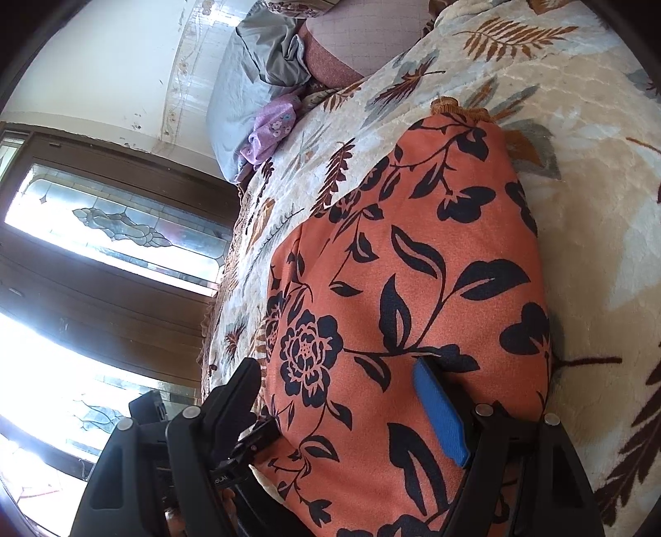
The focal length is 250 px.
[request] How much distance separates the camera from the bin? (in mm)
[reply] no bin in view
[request] Find which of the point at <265, 255> and the point at <209, 177> lies farther from the camera.
[reply] point at <209, 177>
[request] At which pixel can you see the grey-blue pillow, and how far away, in mm?
[reply] <256, 83>, 457 millimeters
